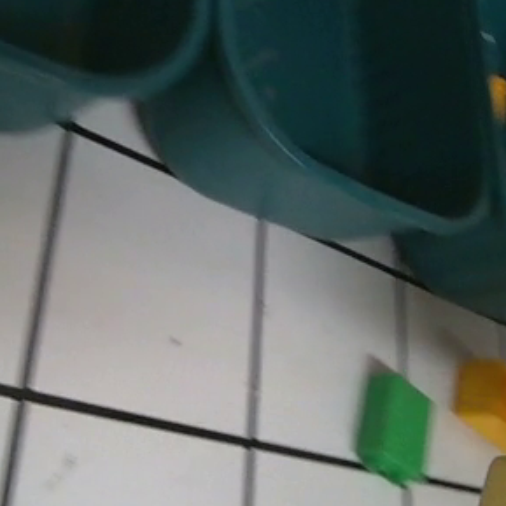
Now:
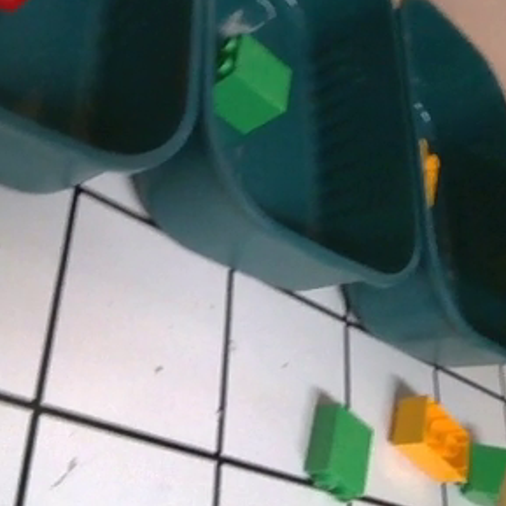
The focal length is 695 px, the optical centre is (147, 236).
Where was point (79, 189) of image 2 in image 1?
[71, 130]
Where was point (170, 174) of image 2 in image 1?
[183, 107]
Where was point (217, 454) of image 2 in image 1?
[249, 439]
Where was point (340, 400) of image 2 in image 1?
[395, 368]
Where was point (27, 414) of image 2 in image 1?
[9, 404]
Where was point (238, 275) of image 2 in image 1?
[270, 226]
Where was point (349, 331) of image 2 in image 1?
[403, 288]
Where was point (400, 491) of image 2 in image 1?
[466, 470]
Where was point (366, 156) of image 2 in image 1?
[421, 80]
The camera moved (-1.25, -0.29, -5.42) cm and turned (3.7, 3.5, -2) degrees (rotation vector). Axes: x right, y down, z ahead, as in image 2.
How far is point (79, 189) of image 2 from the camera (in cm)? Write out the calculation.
In image 1: (71, 130)
Lens distortion: small
Corrected for the turn = (71, 130) rotated by (-3.7, -3.5, 2) degrees = (31, 172)
Shift in x = 31 - 79 = -48 px
Pixels from centre = 31 - 147 = -116 px
Depth = (focal length * move right - pixels from centre * move ahead) / shift = (695 * (-1.25) - (-116) * (-5.42)) / (-48) = (-868.75 - 628.72) / (-48) = -1497.47 / (-48) = 31.2 cm
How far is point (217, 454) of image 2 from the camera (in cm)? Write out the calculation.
In image 1: (249, 439)
Lens distortion: small
Corrected for the turn = (249, 439) rotated by (-3.7, -3.5, 2) degrees = (200, 490)
Shift in y = 490 - 454 = 36 px
Pixels from centre = 490 - 236 = 254 px
Depth = (focal length * move down - pixels from centre * move ahead) / shift = (695 * (-0.29) - 254 * (-5.42)) / 36 = (-201.55 - (-1376.68)) / 36 = 1175.13 / 36 = 32.6 cm
